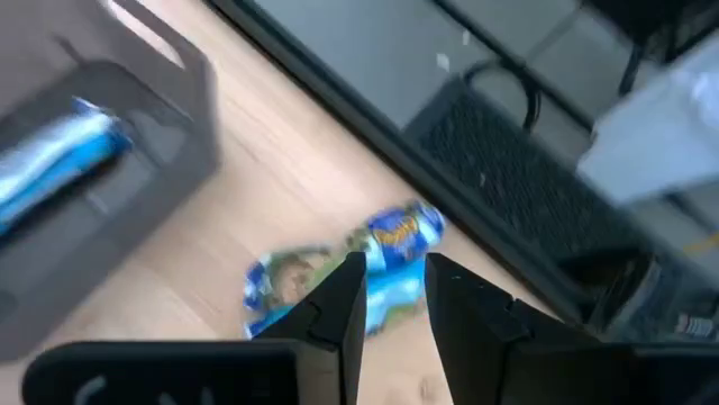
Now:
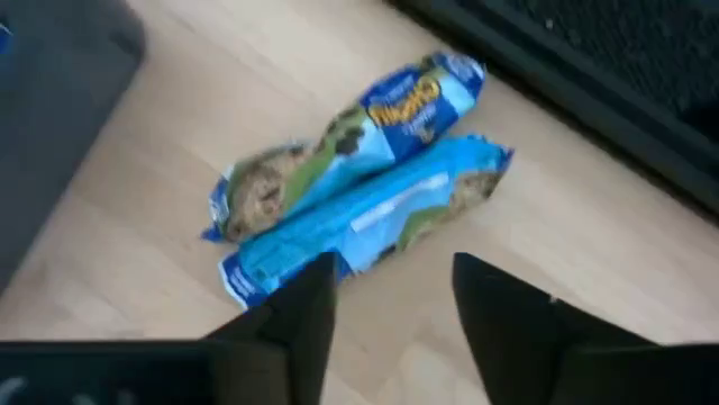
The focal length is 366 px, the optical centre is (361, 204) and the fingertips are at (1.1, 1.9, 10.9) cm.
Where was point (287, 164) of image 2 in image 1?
[317, 260]
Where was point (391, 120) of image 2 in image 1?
[387, 242]
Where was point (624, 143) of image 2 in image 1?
[526, 275]
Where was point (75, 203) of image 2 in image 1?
[134, 267]
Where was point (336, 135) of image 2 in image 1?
[353, 245]
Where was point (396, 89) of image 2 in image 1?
[390, 221]
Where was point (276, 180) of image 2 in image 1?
[309, 270]
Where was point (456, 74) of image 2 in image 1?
[428, 218]
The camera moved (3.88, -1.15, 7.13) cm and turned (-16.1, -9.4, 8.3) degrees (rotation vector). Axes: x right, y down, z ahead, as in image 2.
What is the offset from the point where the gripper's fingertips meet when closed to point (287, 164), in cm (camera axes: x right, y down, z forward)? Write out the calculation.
Same point in image 1: (317, 260)
Lens distortion: small
With the camera's turn undone = (317, 260) rotated by (16.1, 9.4, -8.3) degrees = (379, 158)
Shift in x = 379 - 287 = 92 px
Pixels from centre = 379 - 361 = 18 px
Depth = (focal length * move right - pixels from centre * move ahead) / shift = (366 * 3.88 - 18 * 7.13) / 92 = (1420.08 - 128.34) / 92 = 1291.74 / 92 = 14.0 cm
Right of the camera = (x - centre x) * depth / focal length = (287 - 361) * 14.0 / 366 = -2.8 cm
Down from the camera = (y - centre y) * depth / focal length = (164 - 204) * 14.0 / 366 = -1.5 cm
Offset = (right, down, depth) - fingertips = (-2.8, -1.5, 14.0) - (1.1, 1.9, 10.9) = (-3.9, -3.4, 3.1) cm
If I closed now, would that point be between the fingertips? no
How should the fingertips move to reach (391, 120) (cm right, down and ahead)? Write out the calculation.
Same point in image 1: (387, 242)
Lens distortion: small
With the camera's turn undone = (387, 242) rotated by (16.1, 9.4, -8.3) degrees = (447, 129)
Shift in x = 447 - 391 = 56 px
Pixels from centre = 447 - 361 = 86 px
Depth = (focal length * move right - pixels from centre * move ahead) / shift = (366 * 3.88 - 86 * 7.13) / 56 = (1420.08 - 613.18) / 56 = 806.9 / 56 = 14.4 cm
Right of the camera = (x - centre x) * depth / focal length = (391 - 361) * 14.4 / 366 = 1.2 cm
Down from the camera = (y - centre y) * depth / focal length = (120 - 204) * 14.4 / 366 = -3.3 cm
Offset = (right, down, depth) - fingertips = (1.2, -3.3, 14.4) - (1.1, 1.9, 10.9) = (0.1, -5.2, 3.5) cm
If I closed now, would that point be between the fingertips? no
